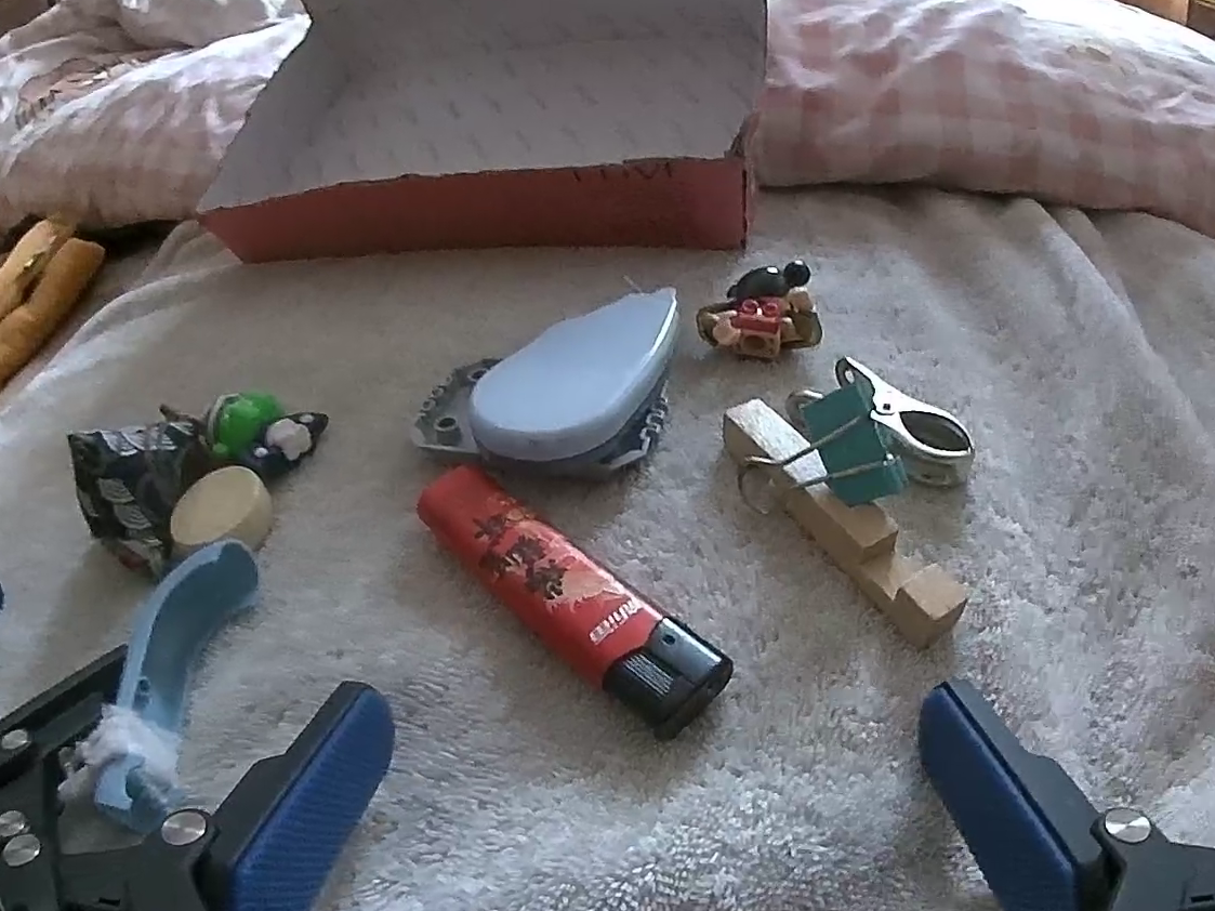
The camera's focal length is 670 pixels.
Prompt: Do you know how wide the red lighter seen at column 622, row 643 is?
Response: 0.7 inches

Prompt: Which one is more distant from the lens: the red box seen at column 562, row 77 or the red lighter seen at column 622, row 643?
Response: The red box

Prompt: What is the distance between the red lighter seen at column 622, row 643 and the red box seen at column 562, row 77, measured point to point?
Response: 12.8 inches

